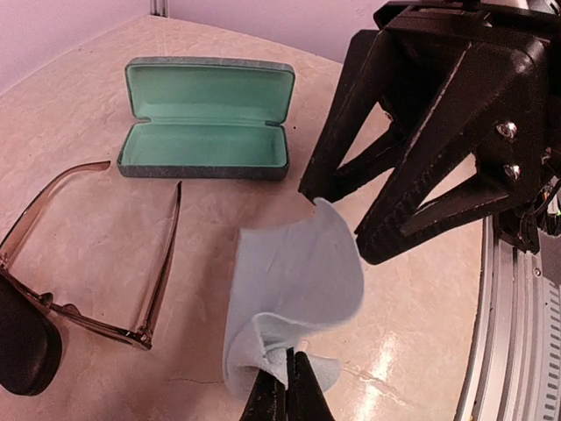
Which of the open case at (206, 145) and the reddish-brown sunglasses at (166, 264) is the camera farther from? The open case.
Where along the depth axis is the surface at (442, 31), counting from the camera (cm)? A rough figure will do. ~8 cm.
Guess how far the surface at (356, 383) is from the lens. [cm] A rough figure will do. ~19 cm.
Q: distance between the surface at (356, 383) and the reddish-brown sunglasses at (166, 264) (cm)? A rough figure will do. ~16 cm.
